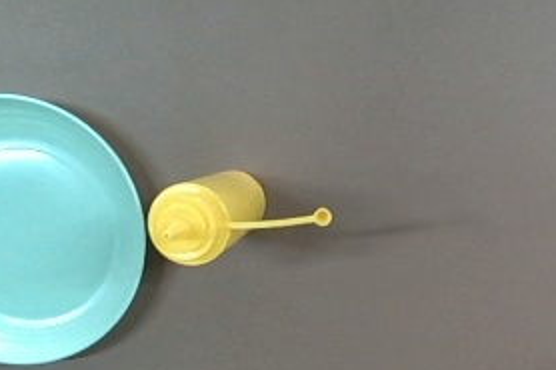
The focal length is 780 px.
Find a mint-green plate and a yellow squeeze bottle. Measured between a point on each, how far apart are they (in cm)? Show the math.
Mint-green plate: at (9, 227), depth ~ 57.9 cm
Yellow squeeze bottle: at (203, 219), depth ~ 43.1 cm
Offset across the image ~ 18.1 cm
Depth offset = 57.9 - 43.1 = 14.8 cm
Straight-line distance = sqrt(offset across the image**2 + depth offset**2) = sqrt(18.1**2 + 14.8**2) = 23.4 cm
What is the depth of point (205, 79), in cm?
56.3
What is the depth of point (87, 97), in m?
0.566
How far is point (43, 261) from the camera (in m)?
0.584
